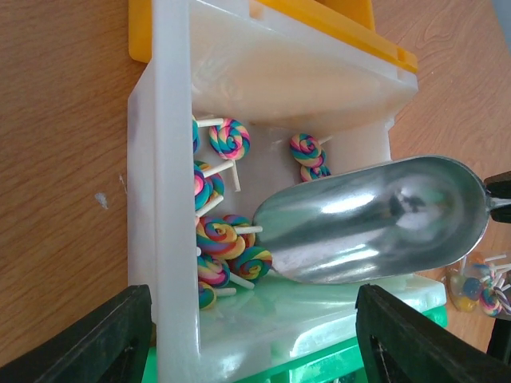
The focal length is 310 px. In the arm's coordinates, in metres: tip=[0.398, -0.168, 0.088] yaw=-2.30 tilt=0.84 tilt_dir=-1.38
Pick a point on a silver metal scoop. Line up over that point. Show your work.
Silver metal scoop: pixel (407, 215)
Where the gripper would land: (196, 291)
Error right in the image ≈ 0.094 m
Error up in the image ≈ 0.034 m
Image right, in the arm's axes = (cos(yaw), sin(yaw)) = (cos(-2.30), sin(-2.30)) = (-0.666, -0.746)
Image up, in the arm's axes = (-sin(yaw), cos(yaw)) = (0.746, -0.666)
Move = error right · image right + error up · image up = 0.094 · (-0.666, -0.746) + 0.034 · (0.746, -0.666) = (-0.037, -0.093) m
New position = tip + move = (0.398, -0.168) + (-0.037, -0.093) = (0.361, -0.261) m
Distance to move = √((-0.037)² + (-0.093)²) = 0.100 m
Lined up before the move (within 0.02 m)? 0.100 ≥ 0.02, so no
